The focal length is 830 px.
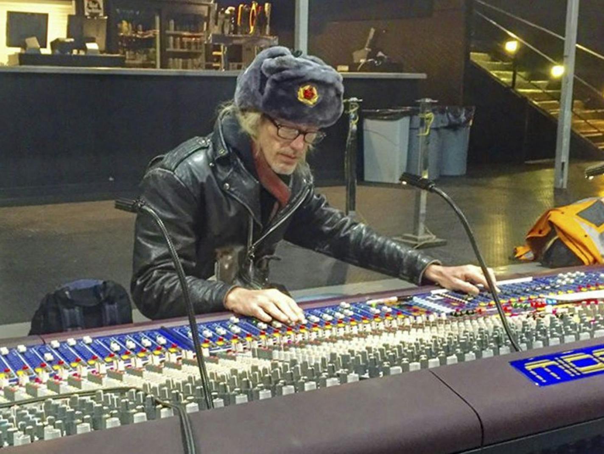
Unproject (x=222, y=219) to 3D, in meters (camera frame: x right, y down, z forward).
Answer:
(-0.21, -0.02, 2.20)

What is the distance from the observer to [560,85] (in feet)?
38.3

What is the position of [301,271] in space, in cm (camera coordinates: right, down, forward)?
(0, 26, 489)

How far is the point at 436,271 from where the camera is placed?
2084 mm

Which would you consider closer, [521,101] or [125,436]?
[125,436]

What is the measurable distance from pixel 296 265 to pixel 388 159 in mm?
3873

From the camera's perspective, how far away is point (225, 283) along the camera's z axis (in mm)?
2117

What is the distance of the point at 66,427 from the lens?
1098mm

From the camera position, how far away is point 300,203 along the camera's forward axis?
2285mm

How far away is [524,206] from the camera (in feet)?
23.4

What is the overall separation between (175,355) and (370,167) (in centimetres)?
745

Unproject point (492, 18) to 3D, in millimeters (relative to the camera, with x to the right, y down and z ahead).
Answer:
(2670, -2925, 11562)

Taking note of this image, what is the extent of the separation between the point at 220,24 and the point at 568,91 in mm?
5350

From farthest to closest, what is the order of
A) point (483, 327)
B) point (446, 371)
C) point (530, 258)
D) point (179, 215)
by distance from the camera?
point (530, 258) → point (179, 215) → point (483, 327) → point (446, 371)

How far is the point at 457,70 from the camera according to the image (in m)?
10.9

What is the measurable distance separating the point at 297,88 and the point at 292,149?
0.69 feet

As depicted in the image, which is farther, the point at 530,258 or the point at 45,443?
the point at 530,258

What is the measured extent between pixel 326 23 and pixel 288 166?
10.7 m

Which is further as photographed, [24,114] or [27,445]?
[24,114]

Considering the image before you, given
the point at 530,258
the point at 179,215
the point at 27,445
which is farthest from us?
the point at 530,258

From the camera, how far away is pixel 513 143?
11.1m

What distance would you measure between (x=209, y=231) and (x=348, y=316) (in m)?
0.64

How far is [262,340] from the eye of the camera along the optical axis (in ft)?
5.08
